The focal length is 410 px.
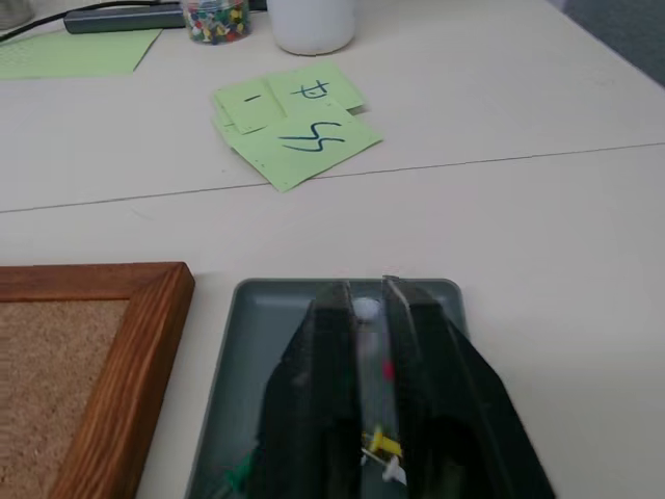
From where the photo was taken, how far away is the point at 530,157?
0.829 feet

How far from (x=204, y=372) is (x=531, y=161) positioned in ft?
0.722

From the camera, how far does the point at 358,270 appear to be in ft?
0.655

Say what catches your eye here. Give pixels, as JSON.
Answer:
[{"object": "tray", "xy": [445, 298]}]

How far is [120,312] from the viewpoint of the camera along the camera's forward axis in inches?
6.77

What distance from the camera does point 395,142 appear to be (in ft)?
0.880

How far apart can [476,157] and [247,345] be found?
0.180 metres

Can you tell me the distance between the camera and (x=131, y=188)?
250mm

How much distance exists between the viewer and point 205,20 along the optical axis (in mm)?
367

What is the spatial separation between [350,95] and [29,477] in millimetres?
277

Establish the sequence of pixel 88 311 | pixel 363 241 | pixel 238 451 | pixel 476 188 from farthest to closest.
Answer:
pixel 476 188
pixel 363 241
pixel 88 311
pixel 238 451

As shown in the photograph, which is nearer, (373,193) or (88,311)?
(88,311)

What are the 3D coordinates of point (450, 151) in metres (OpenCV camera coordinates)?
(0.078, -0.063, 0.261)

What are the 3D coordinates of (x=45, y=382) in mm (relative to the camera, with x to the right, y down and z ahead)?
(-107, 50, 154)

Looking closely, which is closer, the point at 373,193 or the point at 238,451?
the point at 238,451

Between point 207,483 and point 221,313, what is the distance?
7.0 centimetres

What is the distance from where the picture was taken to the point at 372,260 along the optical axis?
20.4 cm

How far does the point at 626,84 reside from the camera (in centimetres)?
30.4
